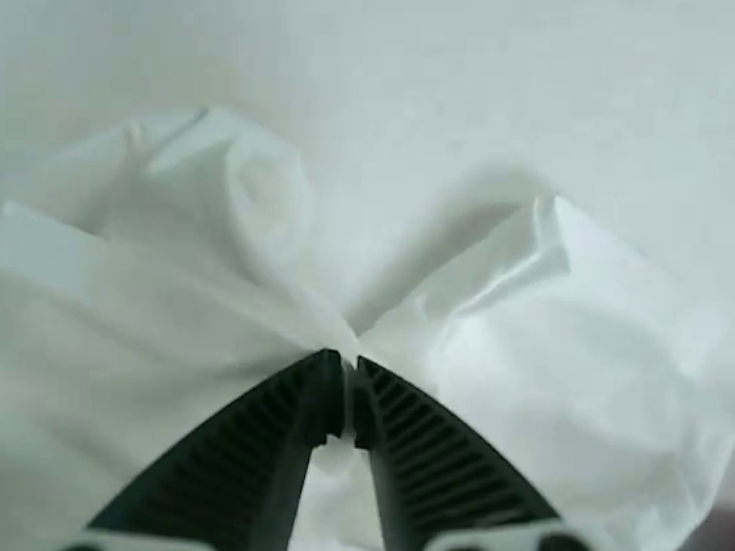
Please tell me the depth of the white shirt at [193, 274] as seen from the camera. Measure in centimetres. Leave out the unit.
14.4
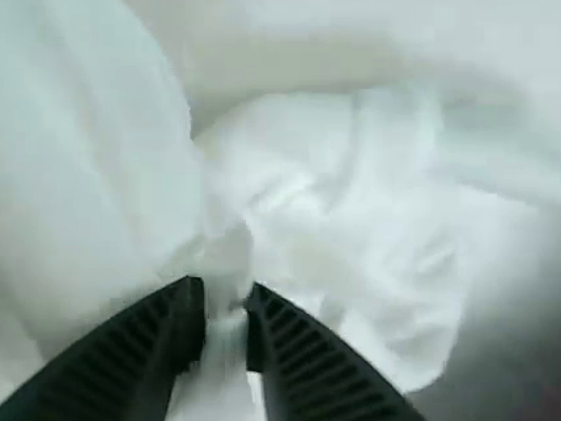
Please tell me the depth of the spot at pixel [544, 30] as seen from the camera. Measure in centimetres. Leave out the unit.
16.4
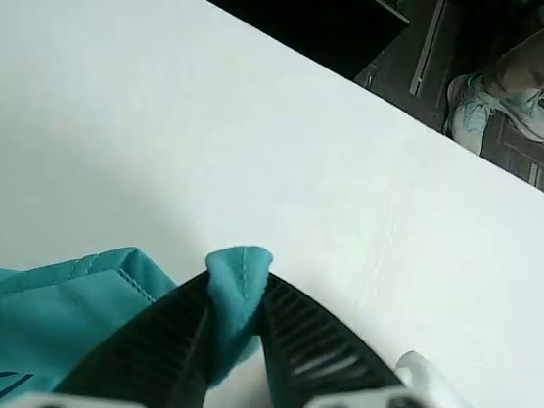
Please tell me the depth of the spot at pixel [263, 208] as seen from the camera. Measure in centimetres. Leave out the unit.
32.2
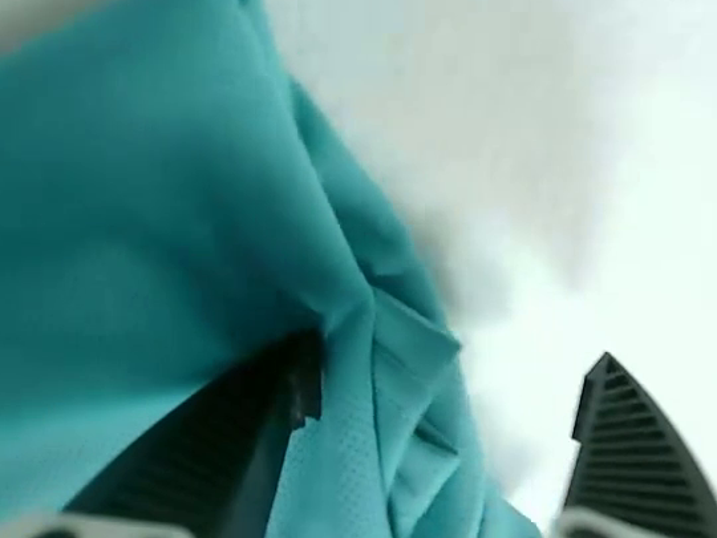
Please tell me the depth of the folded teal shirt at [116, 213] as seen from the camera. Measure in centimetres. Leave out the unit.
12.3
